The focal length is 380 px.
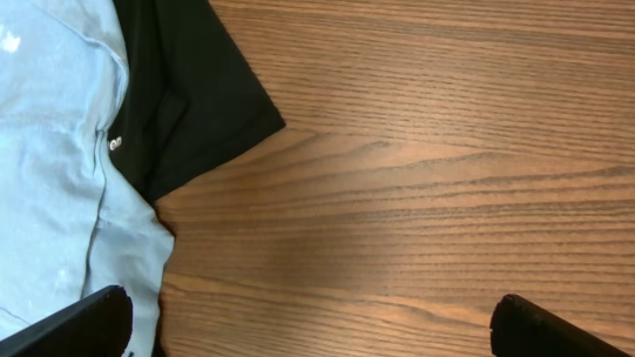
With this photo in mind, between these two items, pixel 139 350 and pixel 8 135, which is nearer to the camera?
pixel 8 135

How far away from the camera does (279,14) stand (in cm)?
29.0

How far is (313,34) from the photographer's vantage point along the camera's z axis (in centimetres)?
29.0

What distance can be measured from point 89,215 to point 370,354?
9.19 inches

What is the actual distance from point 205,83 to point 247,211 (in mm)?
103

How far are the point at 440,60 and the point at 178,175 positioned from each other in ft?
0.718

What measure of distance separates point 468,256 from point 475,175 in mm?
62

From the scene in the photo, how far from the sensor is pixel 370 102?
29.1 centimetres

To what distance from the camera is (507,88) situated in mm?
287

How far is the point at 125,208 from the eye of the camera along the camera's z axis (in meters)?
0.277

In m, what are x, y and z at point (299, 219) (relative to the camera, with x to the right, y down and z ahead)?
(-0.014, 0.031, 0.297)

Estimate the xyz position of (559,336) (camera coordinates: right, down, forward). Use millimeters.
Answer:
(46, 30, 72)

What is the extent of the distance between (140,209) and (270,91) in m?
0.132

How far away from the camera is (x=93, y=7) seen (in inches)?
10.77

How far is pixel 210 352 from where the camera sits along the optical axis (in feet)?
0.999

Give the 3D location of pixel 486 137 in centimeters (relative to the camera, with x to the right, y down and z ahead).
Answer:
(12.8, -3.1, 28.9)

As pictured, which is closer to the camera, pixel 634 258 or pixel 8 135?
pixel 8 135

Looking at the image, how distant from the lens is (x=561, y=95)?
28.5 centimetres

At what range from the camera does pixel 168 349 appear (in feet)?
1.003

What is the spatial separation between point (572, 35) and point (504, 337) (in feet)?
0.924
